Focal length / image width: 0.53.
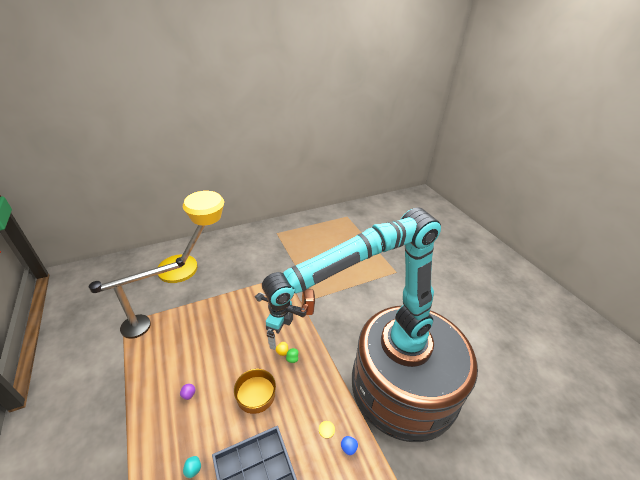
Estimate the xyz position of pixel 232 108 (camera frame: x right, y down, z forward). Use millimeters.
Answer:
(-652, -980, 2611)

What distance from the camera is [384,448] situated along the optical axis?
5.937ft

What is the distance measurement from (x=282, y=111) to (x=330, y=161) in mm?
687

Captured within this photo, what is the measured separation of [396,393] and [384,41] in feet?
8.509

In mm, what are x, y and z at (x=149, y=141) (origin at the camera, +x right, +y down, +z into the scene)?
(-1217, -703, 2502)

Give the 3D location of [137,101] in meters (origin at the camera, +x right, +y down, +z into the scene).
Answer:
(-1.211, -0.919, 2.325)

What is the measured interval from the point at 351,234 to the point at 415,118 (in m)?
1.308

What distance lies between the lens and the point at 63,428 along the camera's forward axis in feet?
5.975

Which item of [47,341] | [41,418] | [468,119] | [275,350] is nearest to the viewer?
[275,350]

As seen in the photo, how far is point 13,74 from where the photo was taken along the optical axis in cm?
199.0

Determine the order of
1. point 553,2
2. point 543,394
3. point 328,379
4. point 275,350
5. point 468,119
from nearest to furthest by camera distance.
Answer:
point 328,379 → point 275,350 → point 543,394 → point 553,2 → point 468,119

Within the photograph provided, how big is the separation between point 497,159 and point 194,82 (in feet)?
8.304

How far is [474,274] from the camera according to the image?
112.69 inches

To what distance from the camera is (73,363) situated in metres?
2.107

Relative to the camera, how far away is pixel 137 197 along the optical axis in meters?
2.701

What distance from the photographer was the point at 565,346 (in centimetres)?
234.8

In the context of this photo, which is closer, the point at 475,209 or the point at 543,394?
the point at 543,394

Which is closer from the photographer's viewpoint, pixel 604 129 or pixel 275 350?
pixel 275 350

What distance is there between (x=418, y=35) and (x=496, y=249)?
1.946m

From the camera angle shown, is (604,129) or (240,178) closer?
(604,129)

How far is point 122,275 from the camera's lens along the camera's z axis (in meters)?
2.691

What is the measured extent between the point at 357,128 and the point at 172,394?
2657 millimetres

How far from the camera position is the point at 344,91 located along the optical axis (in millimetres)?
2912
